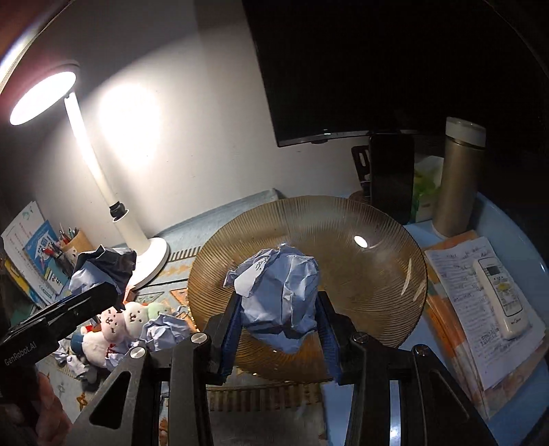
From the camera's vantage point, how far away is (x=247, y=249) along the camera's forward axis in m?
0.32

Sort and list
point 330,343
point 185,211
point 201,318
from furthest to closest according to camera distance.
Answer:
1. point 185,211
2. point 201,318
3. point 330,343

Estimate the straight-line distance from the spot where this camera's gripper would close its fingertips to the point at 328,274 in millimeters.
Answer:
179

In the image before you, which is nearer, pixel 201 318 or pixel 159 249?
pixel 201 318

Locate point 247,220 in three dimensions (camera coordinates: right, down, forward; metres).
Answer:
(-0.044, -0.035, 0.320)

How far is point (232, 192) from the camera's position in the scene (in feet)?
1.43

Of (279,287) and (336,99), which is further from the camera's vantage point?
(336,99)

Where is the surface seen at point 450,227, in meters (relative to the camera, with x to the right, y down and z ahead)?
(0.293, -0.026, 0.268)

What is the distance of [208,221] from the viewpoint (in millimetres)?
460

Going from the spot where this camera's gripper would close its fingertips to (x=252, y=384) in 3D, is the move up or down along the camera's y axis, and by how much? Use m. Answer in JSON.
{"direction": "down", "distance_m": 0.119}

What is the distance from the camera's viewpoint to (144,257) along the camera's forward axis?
400 millimetres

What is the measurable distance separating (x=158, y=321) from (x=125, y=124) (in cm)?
39.5

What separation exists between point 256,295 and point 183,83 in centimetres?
40.5

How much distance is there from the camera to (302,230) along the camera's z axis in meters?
0.34

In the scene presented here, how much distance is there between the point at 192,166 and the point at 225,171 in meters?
0.07

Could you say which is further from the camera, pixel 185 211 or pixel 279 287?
pixel 185 211

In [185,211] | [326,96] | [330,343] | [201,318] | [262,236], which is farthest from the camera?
[185,211]

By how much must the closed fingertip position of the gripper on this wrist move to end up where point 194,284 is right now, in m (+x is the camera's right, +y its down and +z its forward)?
(-0.097, 0.011, 0.101)

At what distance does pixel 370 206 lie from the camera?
28.0cm

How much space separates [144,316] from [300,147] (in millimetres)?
398

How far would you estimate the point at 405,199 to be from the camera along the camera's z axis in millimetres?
309

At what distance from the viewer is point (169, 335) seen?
0.694 feet

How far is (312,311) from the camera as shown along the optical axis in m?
0.10

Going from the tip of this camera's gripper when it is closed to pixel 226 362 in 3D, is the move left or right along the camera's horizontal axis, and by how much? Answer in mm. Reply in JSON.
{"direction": "left", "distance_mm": 21}

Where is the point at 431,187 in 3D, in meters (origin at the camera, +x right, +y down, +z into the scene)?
(0.286, -0.103, 0.305)

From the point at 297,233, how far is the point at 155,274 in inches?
11.19

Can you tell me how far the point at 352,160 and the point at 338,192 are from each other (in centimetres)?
8.0
